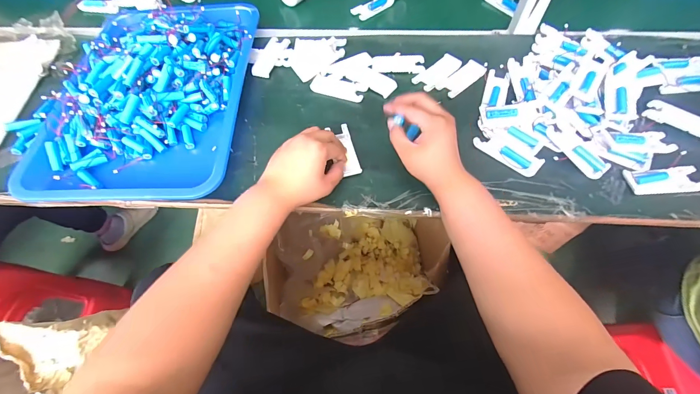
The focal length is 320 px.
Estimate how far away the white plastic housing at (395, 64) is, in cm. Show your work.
Opposite edges: (372, 61), (424, 62)
True span: about 10.2 cm
Apparent span = sqrt((424 - 372)^2 + (62 - 61)^2) = 52 px
Depth = focal length * true span / apparent span = 320 * 10.2 / 52 = 62.8 cm
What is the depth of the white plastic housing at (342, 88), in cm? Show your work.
Opposite edges: (311, 82), (363, 96)
True span: about 10.2 cm
Apparent span = sqrt((363 - 311)^2 + (96 - 82)^2) = 54 px
Depth = focal length * true span / apparent span = 320 * 10.2 / 54 = 60.4 cm
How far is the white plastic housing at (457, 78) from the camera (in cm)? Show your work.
Opposite edges: (447, 95), (485, 67)
True span: about 8.9 cm
Apparent span = sqrt((485 - 447)^2 + (95 - 67)^2) = 47 px
Depth = focal length * true span / apparent span = 320 * 8.9 / 47 = 60.6 cm
